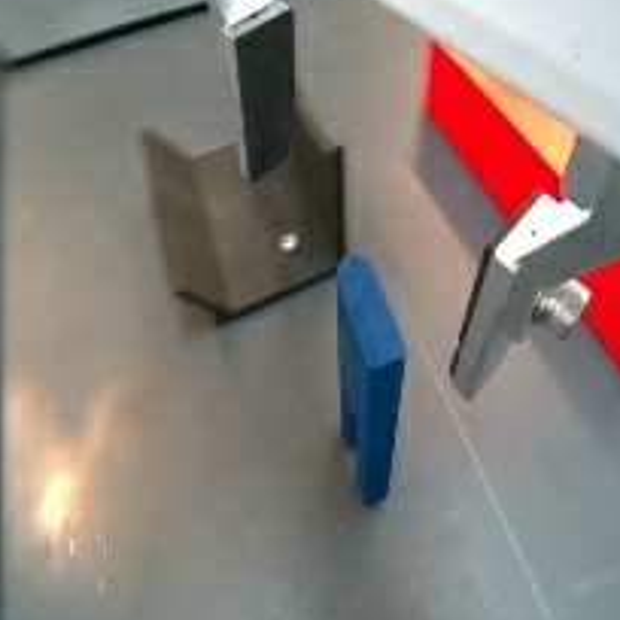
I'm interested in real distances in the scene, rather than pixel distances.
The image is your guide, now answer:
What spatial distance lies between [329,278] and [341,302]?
13.3 centimetres

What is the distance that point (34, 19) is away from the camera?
45.0cm

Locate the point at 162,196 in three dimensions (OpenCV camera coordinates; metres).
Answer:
(-0.093, -0.054, 0.307)

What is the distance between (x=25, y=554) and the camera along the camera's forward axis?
243 millimetres

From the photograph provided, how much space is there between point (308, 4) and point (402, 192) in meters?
0.217

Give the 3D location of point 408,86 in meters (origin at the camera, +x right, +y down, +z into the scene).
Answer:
(0.083, -0.140, 0.403)

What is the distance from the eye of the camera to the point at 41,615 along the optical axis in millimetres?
228

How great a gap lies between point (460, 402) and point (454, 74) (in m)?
0.180

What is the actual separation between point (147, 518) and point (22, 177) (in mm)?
251

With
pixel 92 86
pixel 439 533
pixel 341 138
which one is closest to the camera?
pixel 439 533

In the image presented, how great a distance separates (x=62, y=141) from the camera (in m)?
0.401

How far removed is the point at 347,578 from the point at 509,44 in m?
0.199

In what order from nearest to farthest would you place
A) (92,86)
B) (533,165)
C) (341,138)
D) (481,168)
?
(533,165) → (481,168) → (341,138) → (92,86)

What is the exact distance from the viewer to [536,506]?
23.3 cm

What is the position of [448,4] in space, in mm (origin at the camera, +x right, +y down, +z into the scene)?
(23, -37, 78)

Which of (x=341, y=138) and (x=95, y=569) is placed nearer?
(x=95, y=569)

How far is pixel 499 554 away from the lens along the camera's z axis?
0.224m

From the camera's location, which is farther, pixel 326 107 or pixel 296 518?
pixel 326 107

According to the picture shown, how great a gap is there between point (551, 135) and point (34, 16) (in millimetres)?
445

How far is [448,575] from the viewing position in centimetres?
22.1

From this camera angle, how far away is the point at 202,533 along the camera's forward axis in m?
0.241

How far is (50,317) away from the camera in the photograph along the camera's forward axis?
0.315 meters
